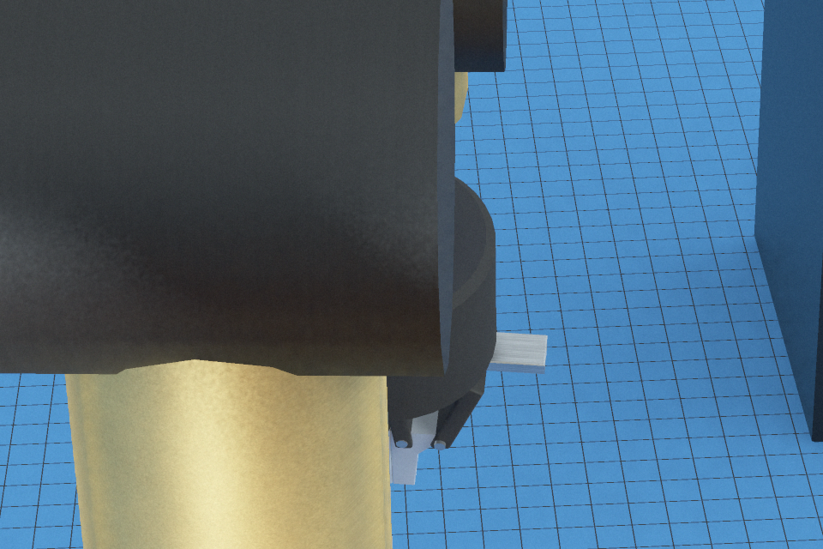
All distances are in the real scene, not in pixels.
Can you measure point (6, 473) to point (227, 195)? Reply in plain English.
I'd say 219.2 cm.
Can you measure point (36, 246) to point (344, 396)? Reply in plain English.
I'd say 7.4 cm.
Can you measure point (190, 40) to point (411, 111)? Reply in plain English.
I'd say 4.2 cm.
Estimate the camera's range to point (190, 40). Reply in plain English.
That's 51.7 cm.
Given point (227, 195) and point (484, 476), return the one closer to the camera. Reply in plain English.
Point (227, 195) is closer.
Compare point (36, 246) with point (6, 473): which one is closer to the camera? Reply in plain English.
I'd say point (36, 246).
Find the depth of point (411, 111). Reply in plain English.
Around 51.1 cm.
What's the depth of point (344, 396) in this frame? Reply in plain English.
The camera is 55.8 cm from point (344, 396).
